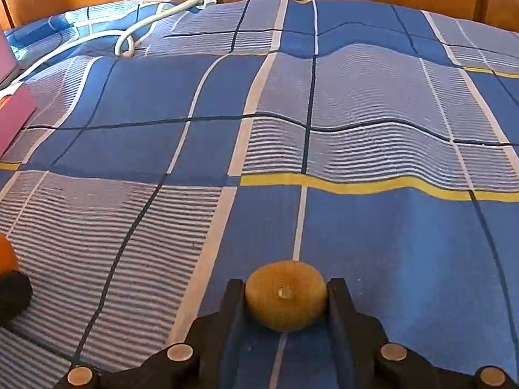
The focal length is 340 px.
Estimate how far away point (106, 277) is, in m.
0.136
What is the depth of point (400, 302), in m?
0.122
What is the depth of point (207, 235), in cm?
15.2
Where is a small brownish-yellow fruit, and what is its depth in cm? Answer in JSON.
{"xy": [285, 294], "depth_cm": 10.8}
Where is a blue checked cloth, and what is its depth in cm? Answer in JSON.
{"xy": [500, 198], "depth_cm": 15.6}
